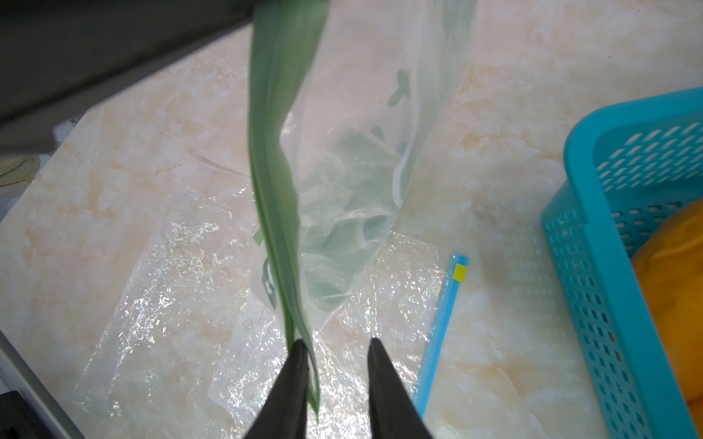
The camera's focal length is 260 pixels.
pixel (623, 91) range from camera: 26.4 centimeters
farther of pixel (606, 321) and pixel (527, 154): pixel (527, 154)
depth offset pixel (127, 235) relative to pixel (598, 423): 8.0 centimeters
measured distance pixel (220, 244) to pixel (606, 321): 32.9 centimeters
